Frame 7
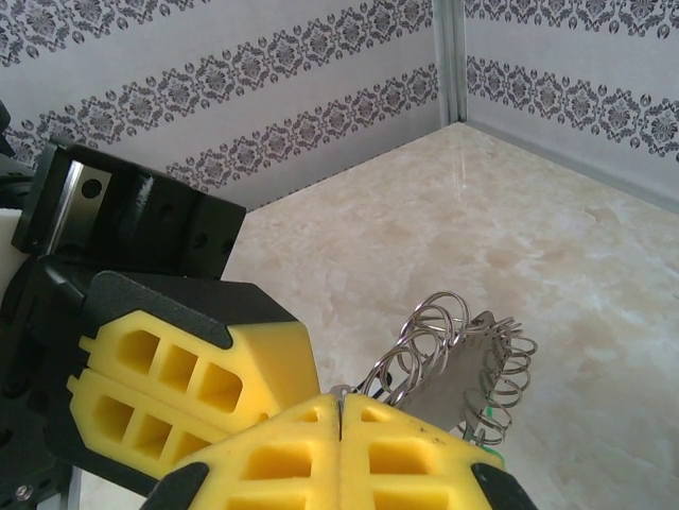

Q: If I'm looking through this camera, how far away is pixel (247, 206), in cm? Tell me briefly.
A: 77.9 centimetres or so.
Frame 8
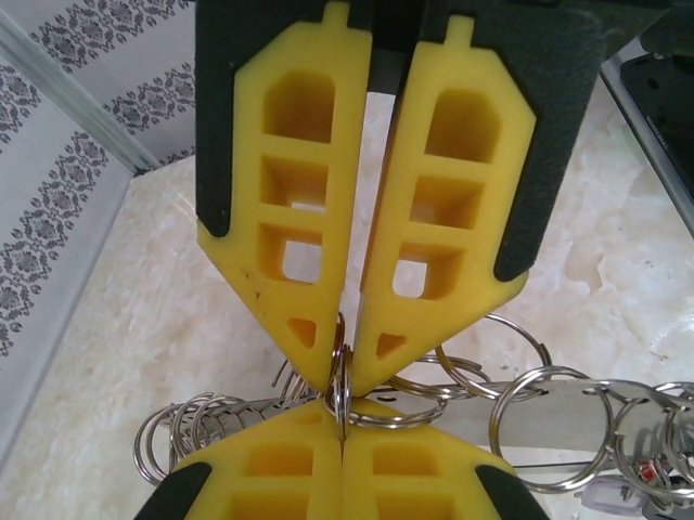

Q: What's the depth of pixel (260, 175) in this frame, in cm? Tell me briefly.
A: Roughly 6.8 centimetres from the viewpoint.
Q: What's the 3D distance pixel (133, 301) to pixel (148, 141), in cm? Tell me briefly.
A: Around 37.4 centimetres, point to point.
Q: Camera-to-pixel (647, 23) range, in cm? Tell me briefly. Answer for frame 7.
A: Maybe 47.2 centimetres.
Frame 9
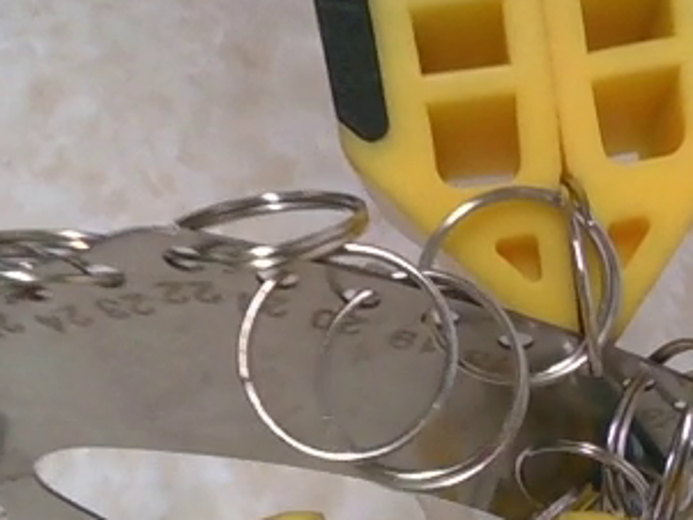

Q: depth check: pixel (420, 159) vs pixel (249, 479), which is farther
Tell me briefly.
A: Looks like pixel (249, 479).
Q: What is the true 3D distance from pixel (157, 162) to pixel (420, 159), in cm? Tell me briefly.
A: Estimated: 33.9 centimetres.
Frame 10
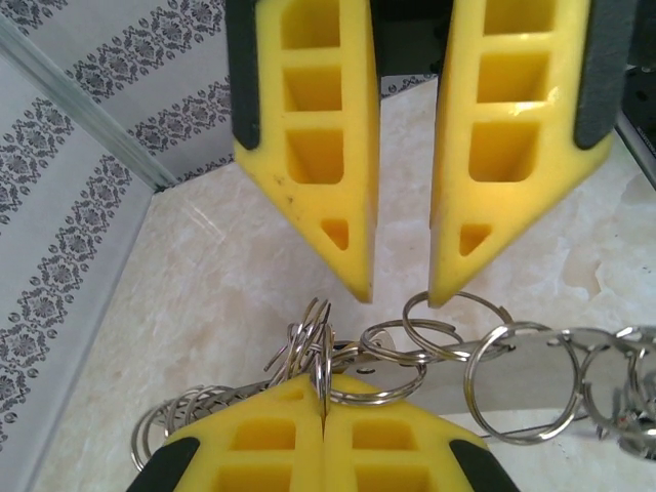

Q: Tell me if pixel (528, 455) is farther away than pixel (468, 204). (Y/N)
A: Y
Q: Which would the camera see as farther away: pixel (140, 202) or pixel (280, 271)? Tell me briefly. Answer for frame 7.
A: Pixel (280, 271) is deeper.
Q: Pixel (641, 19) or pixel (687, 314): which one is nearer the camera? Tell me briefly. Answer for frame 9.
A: Pixel (641, 19) is closer.
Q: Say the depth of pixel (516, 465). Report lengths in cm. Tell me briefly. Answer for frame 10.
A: Pixel (516, 465) sits about 27.2 centimetres away.
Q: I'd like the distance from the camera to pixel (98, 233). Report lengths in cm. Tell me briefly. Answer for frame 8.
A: Somewhere near 70.4 centimetres.
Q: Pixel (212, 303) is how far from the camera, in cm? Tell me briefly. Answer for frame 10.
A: That's 51.9 centimetres.
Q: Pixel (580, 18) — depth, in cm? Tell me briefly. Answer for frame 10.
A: The depth is 6.2 centimetres.
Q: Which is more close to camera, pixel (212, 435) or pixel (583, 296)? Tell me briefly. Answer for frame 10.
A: The closer one is pixel (212, 435).
